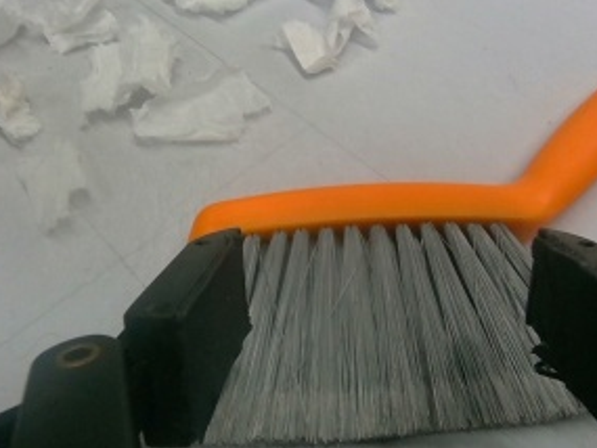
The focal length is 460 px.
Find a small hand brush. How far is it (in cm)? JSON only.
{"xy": [388, 344], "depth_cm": 11.5}
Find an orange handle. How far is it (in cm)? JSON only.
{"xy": [522, 204], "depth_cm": 15.2}
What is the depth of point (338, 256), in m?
0.141
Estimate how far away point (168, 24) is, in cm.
23.1
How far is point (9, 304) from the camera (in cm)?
14.8
